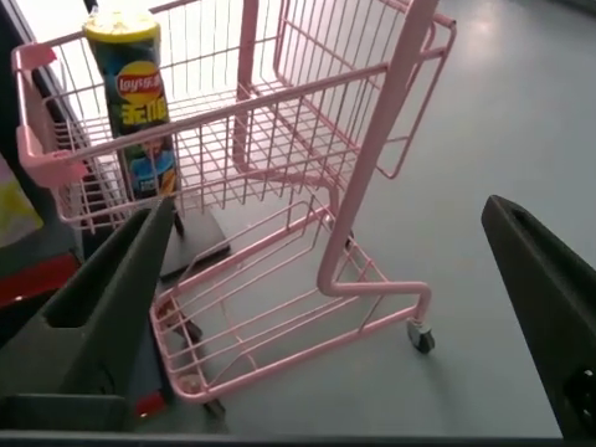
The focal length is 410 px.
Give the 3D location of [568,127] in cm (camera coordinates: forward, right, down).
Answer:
(172.5, 113.8, -40.7)

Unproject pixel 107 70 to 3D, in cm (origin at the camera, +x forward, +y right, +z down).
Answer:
(37.8, -17.9, -14.4)

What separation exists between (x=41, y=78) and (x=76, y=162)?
12.38 inches

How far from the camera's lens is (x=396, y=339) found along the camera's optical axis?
1081 millimetres

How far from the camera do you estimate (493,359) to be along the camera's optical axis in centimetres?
104.3

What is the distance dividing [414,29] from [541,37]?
2.426 metres

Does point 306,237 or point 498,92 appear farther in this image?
point 498,92

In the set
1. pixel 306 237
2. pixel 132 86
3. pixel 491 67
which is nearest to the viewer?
pixel 132 86

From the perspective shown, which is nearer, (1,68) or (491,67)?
(1,68)

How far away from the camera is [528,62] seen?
2104 millimetres

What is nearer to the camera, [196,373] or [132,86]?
[132,86]

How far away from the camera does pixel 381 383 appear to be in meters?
1.003

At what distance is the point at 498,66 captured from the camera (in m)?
2.069

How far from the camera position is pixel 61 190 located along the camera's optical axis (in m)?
0.407

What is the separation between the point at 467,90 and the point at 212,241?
1.412 m

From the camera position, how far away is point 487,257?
1264 mm

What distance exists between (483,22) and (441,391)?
7.528 feet

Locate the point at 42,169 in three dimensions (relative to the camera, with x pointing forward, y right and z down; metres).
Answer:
(0.370, -0.235, -0.050)

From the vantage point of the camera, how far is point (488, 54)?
85.31 inches

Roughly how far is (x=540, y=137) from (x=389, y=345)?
1.176 metres

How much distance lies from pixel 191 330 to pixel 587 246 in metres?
1.247

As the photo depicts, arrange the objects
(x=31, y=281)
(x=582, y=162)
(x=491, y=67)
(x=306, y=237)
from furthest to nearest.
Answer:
(x=491, y=67)
(x=582, y=162)
(x=306, y=237)
(x=31, y=281)

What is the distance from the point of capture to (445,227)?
1.345 m
